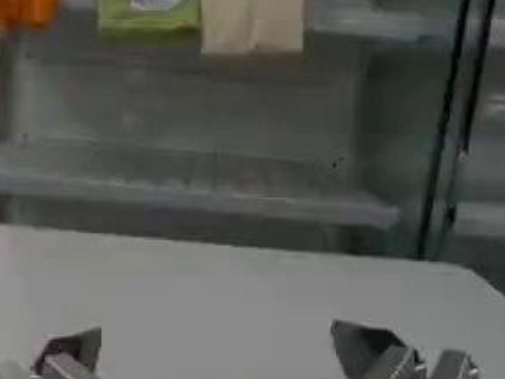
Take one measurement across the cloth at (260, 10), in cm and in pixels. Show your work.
Physical size ≈ 18.6 cm
Opposite edges: (201, 10), (303, 10)
Size in pixels = 303 − 201 = 102 px
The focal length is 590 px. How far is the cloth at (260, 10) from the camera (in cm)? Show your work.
Distance = focal length × physical size ÷ size in pixels = 590 × 18.6 ÷ 102 = 107.6 cm
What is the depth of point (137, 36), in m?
1.087
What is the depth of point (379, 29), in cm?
110.0
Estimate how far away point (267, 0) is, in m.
1.078
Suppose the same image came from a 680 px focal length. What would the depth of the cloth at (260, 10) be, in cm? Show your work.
Distance = focal length × physical size ÷ size in pixels = 680 × 18.6 ÷ 102 = 124.0 cm
